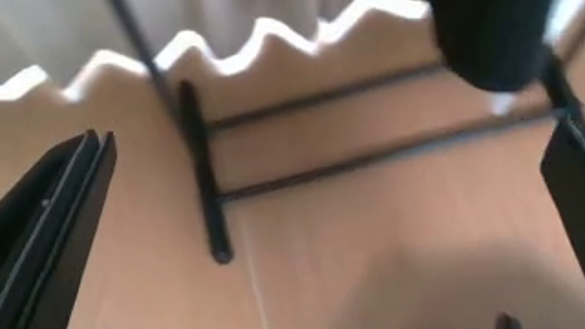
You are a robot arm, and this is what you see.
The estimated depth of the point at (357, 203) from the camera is 1.21 m.
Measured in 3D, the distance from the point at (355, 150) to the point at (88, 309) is 0.63 m.
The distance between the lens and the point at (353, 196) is 1.22 m.
